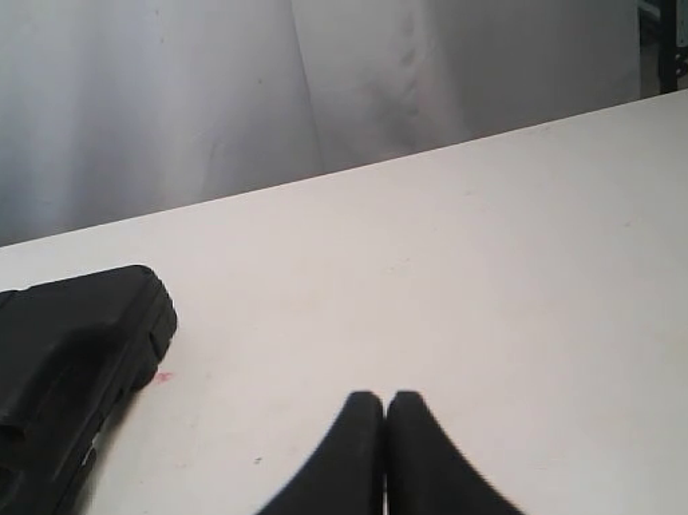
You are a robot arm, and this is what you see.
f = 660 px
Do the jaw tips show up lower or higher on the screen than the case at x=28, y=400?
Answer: lower
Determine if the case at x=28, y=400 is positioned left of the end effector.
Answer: yes
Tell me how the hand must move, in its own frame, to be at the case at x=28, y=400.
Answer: 20.6 centimetres left; 12.7 centimetres down; 25.4 centimetres forward
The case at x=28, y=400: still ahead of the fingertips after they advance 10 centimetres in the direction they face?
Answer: yes
